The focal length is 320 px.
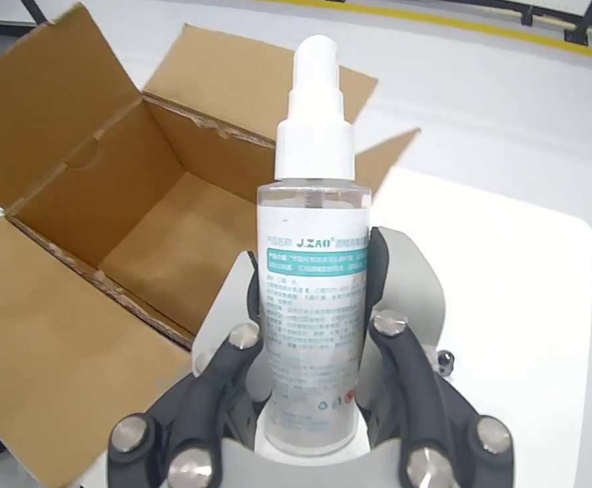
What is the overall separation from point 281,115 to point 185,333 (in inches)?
11.94

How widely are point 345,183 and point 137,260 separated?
48.3cm

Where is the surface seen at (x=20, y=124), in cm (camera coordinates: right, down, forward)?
(-29.0, -12.4, 34.5)

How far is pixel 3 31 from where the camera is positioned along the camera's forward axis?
73.5cm

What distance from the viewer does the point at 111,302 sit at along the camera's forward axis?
1.007ft

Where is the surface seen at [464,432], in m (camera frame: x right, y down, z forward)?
(0.036, 0.041, 0.066)

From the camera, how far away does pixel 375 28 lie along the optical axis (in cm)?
184.1

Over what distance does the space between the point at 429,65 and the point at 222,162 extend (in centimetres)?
165.5

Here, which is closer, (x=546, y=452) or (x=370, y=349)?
(x=370, y=349)

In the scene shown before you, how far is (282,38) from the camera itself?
1870 millimetres

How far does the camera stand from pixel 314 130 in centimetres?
10.1

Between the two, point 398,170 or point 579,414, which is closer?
point 579,414

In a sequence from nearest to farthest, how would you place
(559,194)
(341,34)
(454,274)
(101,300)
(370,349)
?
(370,349) → (101,300) → (454,274) → (559,194) → (341,34)

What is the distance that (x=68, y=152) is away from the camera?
1.326 ft

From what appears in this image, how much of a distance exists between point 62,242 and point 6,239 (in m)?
0.103

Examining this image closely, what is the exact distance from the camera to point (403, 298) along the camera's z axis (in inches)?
3.59

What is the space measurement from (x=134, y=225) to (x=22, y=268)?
220mm

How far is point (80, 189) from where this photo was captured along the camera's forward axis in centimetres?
44.3

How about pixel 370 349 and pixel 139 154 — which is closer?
pixel 370 349

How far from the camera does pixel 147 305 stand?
464mm

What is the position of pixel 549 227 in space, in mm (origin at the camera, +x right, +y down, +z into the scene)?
(381, -23, 443)

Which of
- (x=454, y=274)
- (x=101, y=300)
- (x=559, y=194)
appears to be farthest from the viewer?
(x=559, y=194)

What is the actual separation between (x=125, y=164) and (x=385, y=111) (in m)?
1.334
